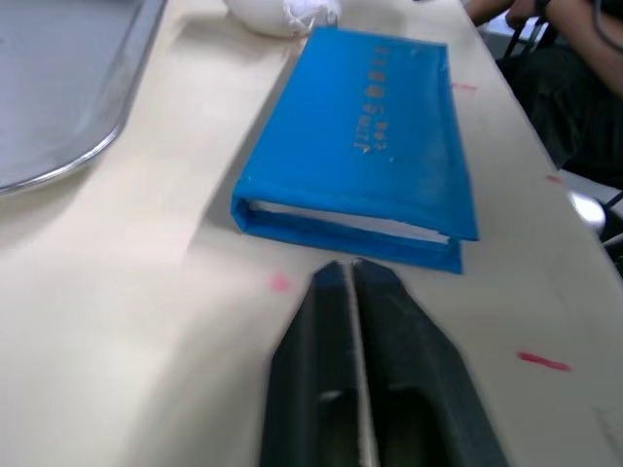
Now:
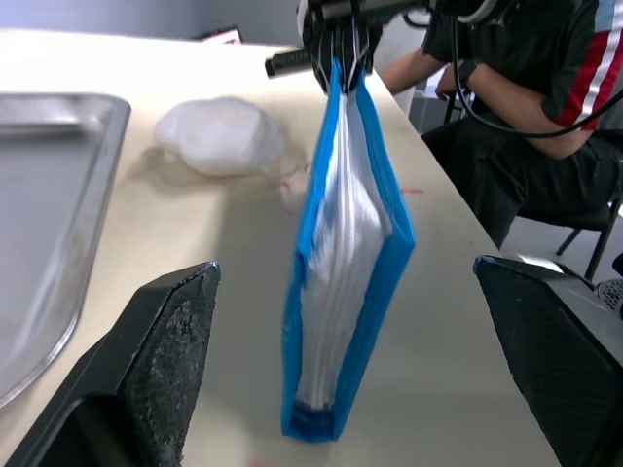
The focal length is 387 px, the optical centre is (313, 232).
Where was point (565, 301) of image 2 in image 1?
on the gripper
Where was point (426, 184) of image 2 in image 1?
[481, 83]
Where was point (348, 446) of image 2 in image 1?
hidden
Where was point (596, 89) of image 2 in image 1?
out of view
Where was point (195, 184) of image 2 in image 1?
[244, 38]
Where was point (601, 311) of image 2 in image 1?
on the gripper
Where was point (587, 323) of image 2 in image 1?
on the gripper
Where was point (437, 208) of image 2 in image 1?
[489, 106]
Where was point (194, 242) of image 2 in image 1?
[237, 89]
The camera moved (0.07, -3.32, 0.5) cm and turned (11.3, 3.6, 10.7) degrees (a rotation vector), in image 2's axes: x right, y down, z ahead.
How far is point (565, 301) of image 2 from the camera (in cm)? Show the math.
In image 1: it moves with the camera, so can't triangulate
Depth by eye: about 6.8 cm
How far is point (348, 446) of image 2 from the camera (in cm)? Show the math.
In image 1: hidden, so can't triangulate
Depth by eye: about 13.8 cm
